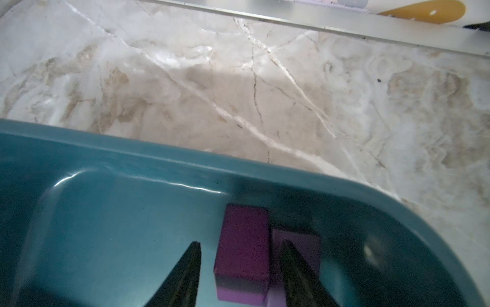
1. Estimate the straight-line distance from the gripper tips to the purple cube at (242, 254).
Roughly 0.2cm.
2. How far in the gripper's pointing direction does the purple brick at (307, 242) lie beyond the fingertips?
That'd be 0.7cm.
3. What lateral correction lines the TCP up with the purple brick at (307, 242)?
Estimate: 3.8cm right.
